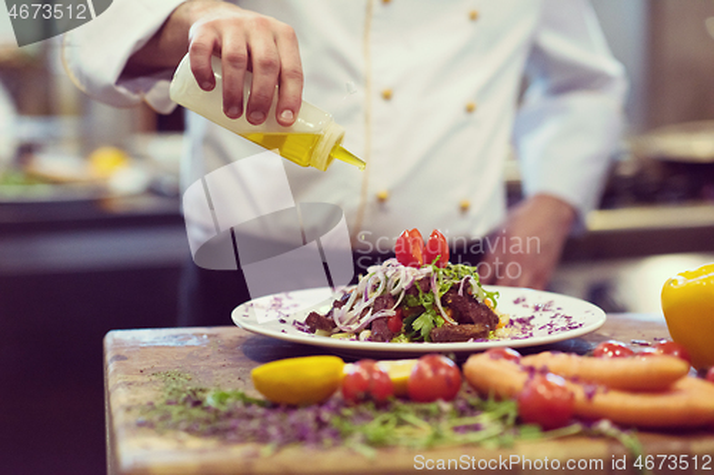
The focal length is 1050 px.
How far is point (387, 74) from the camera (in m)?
1.25
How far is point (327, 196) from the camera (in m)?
1.23
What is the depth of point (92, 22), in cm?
111.0
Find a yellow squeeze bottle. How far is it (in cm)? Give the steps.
Pixel: (269, 134)
Endpoints: (172, 82), (364, 164)
Size in pixels = sqrt((364 - 172)^2 + (164 - 82)^2) = 209 px
Actual size ≈ 17.9 cm
Depth = focal length * actual size / size in pixels = 1050 * 17.9 / 209 = 89.9 cm
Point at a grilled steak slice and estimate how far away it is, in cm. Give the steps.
Pixel: (459, 333)
Endpoints: (429, 334), (489, 330)
Size in pixels = sqrt((489 - 429)^2 + (334 - 330)^2) = 60 px
Actual size ≈ 4.9 cm
Depth = focal length * actual size / size in pixels = 1050 * 4.9 / 60 = 85.8 cm
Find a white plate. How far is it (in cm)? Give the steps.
Pixel: (511, 300)
Endpoints: (234, 320), (603, 320)
Size in pixels = 603 - 234 = 369 px
Actual size ≈ 34.1 cm
Depth = focal length * actual size / size in pixels = 1050 * 34.1 / 369 = 97.0 cm
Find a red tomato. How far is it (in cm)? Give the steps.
Pixel: (546, 401)
Endpoints: (521, 391), (573, 412)
Size in pixels = sqrt((573 - 521)^2 + (412 - 391)^2) = 56 px
Actual size ≈ 3.7 cm
Depth = focal length * actual size / size in pixels = 1050 * 3.7 / 56 = 69.4 cm
